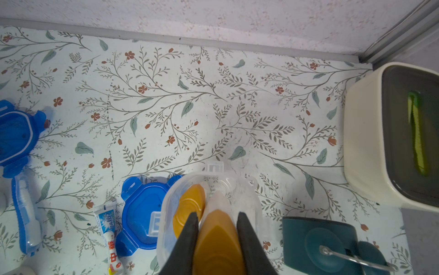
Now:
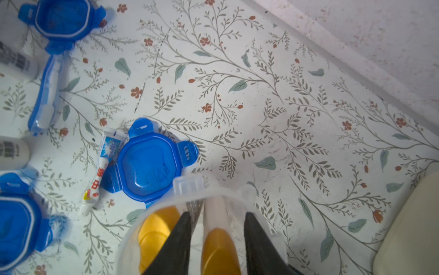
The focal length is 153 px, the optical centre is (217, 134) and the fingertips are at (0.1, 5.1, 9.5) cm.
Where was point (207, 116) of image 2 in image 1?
[174, 146]
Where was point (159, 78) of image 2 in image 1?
[120, 140]
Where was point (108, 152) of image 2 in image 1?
[108, 226]
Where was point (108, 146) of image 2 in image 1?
[105, 221]
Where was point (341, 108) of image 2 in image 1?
[269, 79]
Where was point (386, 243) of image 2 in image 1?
[345, 156]
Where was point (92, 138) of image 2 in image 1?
[87, 223]
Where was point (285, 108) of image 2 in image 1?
[230, 104]
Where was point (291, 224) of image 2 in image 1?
[278, 186]
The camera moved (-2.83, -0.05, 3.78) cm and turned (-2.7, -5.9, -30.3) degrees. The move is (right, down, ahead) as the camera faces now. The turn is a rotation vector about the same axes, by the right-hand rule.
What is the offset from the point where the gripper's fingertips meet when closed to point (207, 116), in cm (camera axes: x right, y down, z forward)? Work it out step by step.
In image 1: (174, 146)
Lens distortion: small
Corrected for the turn = (174, 146) rotated by (2.7, 5.9, 30.3) degrees = (192, 120)
Shift in x = 192 - 207 = -15 px
Pixels from centre = 192 - 217 = -25 px
Depth = (focal length * move right - pixels from centre * move ahead) / shift = (153 * (-2.83) - (-25) * 3.78) / (-15) = (-432.99 - (-94.5)) / (-15) = -338.49 / (-15) = 22.6 cm
Right of the camera ≈ -1.6 cm
Down from the camera ≈ -2.5 cm
Offset = (right, down, depth) - fingertips = (-1.6, -2.5, 22.6) - (0.1, 5.1, 9.5) = (-1.7, -7.6, 13.1) cm
Between the fingers? no
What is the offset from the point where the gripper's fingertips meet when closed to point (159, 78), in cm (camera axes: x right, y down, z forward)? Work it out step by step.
In image 1: (120, 140)
Lens distortion: small, but non-square pixels can throw off triangulation
Estimated depth ≈ 23.9 cm
Right of the camera ≈ -9.0 cm
Down from the camera ≈ -8.1 cm
Offset = (right, down, depth) - fingertips = (-9.0, -8.1, 23.9) - (0.1, 5.1, 9.5) = (-9.1, -13.2, 14.4) cm
Between the fingers? no
